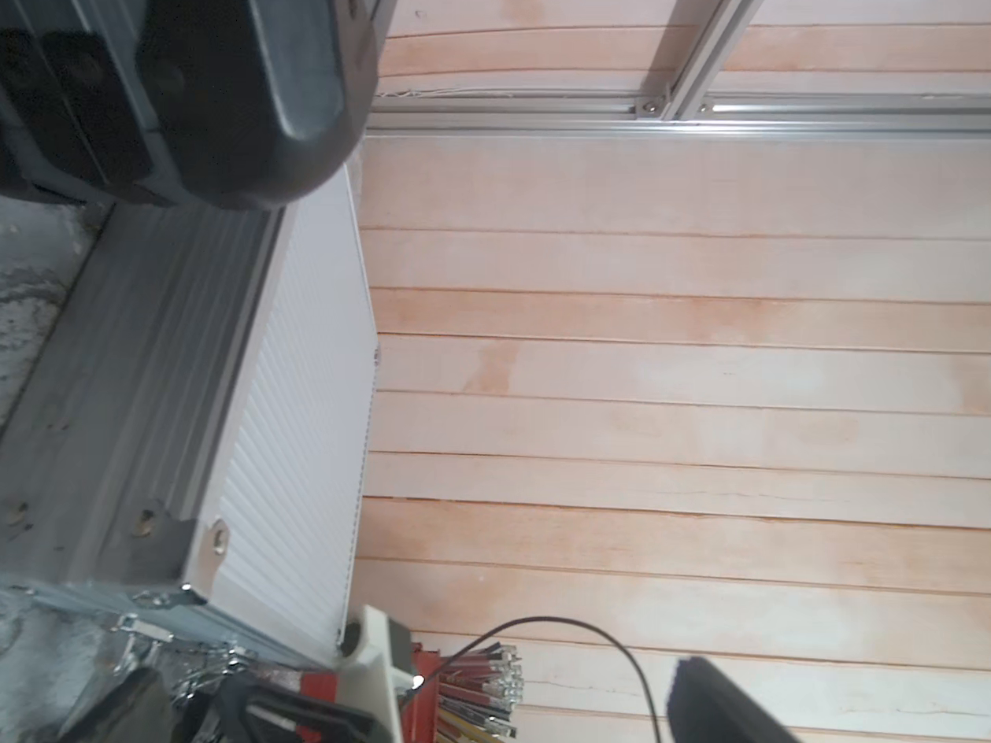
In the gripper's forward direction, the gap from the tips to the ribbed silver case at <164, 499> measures 4 cm.
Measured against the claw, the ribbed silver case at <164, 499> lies left.
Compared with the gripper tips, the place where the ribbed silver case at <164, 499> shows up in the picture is higher.
